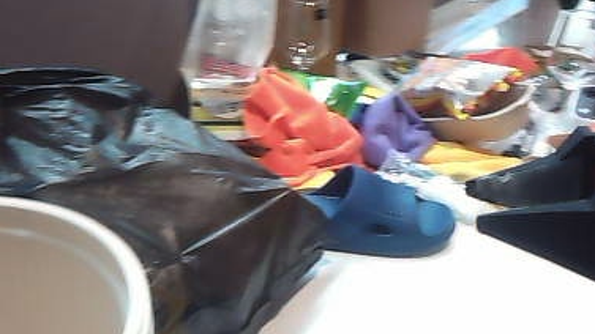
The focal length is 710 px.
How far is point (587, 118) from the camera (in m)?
1.191
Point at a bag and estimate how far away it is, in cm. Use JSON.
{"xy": [223, 238], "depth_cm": 67.3}
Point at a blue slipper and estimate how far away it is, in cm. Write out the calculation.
Pixel: (377, 216)
Edges: (309, 194), (443, 245)
Apparent span = √((443 − 309)² + (245 − 194)²) = 143 px
Physical span ≈ 18.1 cm
Distance = focal length × physical span ÷ apparent span = 710 × 18.1 ÷ 143 = 89.9 cm
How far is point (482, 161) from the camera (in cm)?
103.7
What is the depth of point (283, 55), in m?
1.172
